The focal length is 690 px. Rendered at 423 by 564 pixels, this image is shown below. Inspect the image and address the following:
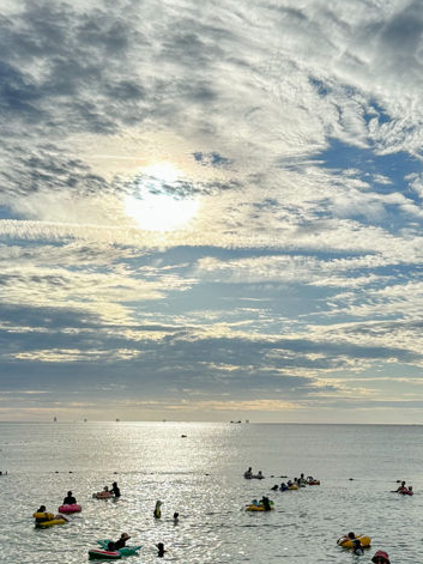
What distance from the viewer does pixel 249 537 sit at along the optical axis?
37.8 meters

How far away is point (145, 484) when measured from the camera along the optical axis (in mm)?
77184

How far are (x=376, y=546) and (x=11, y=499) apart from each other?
34.4 meters

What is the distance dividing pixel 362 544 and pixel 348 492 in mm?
34315

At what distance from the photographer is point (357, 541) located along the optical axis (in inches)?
1256

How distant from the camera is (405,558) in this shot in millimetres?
30149

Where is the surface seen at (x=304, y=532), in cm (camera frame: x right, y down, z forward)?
(563, 1532, 3960)

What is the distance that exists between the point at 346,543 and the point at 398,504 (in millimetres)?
23608

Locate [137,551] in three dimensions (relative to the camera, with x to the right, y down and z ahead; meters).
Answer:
(-3.66, 13.27, 32.28)

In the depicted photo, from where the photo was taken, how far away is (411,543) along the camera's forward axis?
34.8m

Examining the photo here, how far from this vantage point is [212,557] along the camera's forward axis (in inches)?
1239

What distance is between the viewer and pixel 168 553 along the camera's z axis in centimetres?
3249

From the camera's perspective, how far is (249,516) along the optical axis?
47259mm

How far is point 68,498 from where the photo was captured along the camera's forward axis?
157ft

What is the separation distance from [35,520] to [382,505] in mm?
27391

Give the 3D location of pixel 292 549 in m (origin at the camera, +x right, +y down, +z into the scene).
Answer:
(4.15, 13.83, 33.43)
